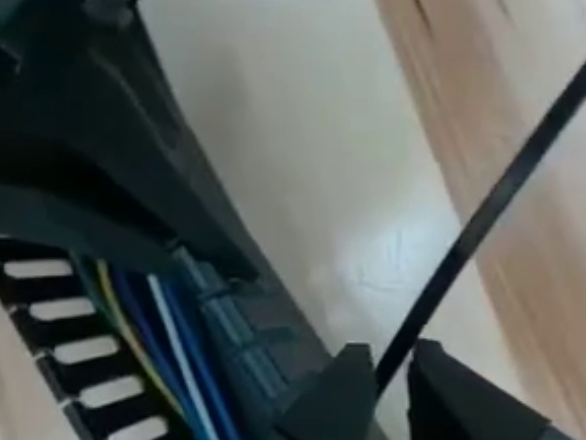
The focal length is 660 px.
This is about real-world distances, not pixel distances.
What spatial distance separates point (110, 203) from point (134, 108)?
0.024 metres

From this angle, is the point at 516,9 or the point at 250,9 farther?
the point at 250,9

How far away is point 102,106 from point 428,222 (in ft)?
0.276

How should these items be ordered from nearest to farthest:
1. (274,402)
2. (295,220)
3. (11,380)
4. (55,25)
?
(55,25) → (274,402) → (295,220) → (11,380)

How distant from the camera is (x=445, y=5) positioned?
0.168m

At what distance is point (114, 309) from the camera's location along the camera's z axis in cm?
17.4

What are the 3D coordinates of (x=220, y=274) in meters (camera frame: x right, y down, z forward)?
(-0.017, 0.013, 0.159)

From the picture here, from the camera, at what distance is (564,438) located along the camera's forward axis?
0.223 ft

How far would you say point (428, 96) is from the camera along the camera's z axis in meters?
0.169

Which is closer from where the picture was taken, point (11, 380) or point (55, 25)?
point (55, 25)

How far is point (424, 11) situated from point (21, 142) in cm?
10.2

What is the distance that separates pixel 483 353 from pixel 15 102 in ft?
0.392

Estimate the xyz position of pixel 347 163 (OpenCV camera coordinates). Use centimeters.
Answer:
(1.5, -1.5, 17.9)

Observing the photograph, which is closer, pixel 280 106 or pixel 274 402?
pixel 274 402

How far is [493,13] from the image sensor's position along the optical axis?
16.2 centimetres

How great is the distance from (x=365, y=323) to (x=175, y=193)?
0.212 feet

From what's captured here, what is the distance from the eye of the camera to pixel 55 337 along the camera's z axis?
16.9 centimetres

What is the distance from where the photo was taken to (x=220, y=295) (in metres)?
0.158

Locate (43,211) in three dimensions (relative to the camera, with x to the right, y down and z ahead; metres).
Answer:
(-0.051, -0.001, 0.139)

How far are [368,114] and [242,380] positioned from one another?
3.01 inches

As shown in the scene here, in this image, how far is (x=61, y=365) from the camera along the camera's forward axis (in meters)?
0.166

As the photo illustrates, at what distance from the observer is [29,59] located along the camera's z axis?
0.123 m

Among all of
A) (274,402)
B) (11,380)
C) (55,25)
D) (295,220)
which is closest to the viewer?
(55,25)
